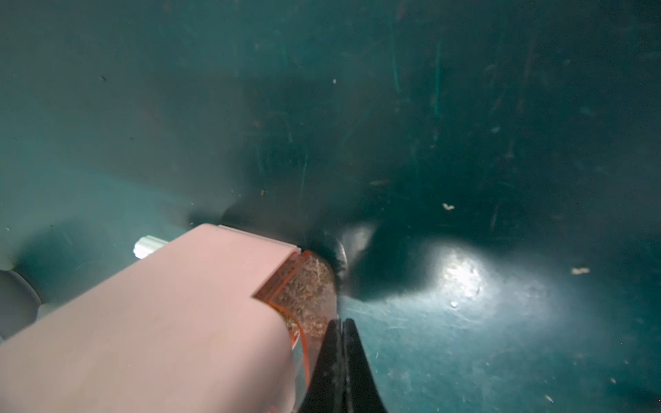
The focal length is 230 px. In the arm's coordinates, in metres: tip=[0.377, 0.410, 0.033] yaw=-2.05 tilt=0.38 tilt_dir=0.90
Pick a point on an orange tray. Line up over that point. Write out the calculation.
Orange tray: pixel (304, 285)
Going straight down, the gripper lands at: (345, 308)
Error right in the picture: about -0.011 m
Error up in the picture: about 0.021 m
Picture right, in the arm's axes = (cos(yaw), sin(yaw)) = (cos(-2.05), sin(-2.05)) = (-0.461, -0.887)
Picture up, in the arm's axes = (-sin(yaw), cos(yaw)) = (0.887, -0.461)
Move = error right * picture right + error up * picture up = -0.011 * (-0.461, -0.887) + 0.021 * (0.887, -0.461) = (0.024, 0.000) m
New position = tip + move = (0.377, 0.410) + (0.024, 0.000) = (0.401, 0.410) m
Distance to move = sqrt(0.024^2 + 0.000^2) = 0.024 m
Lined up before moving (within 0.02 m)? 0.024 >= 0.02, so no
